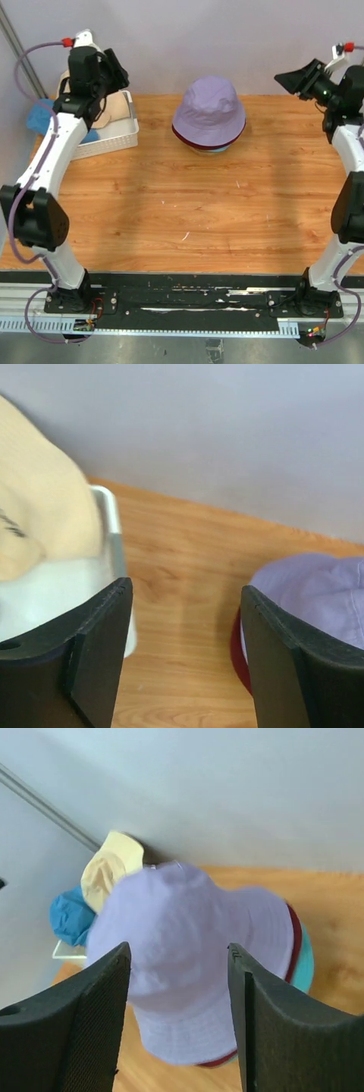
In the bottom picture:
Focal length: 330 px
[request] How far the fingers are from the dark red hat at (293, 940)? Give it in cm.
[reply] About 21.7cm.
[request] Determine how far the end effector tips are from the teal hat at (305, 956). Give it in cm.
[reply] About 23.2cm.
